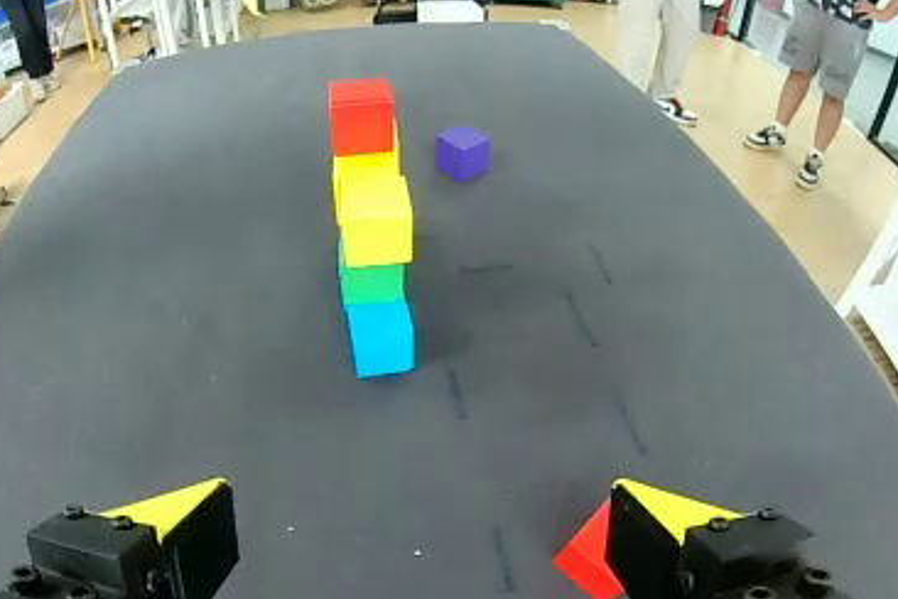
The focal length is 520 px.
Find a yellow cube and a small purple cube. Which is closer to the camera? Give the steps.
Yellow cube: at (379, 212), depth ≈ 21.8 cm
Small purple cube: at (460, 146), depth ≈ 37.6 cm
Depths: 21.8 < 37.6
Answer: yellow cube
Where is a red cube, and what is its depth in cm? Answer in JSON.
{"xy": [361, 101], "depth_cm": 23.0}
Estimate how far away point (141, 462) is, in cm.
22.5
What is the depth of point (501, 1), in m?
3.361
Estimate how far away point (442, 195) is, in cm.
37.8
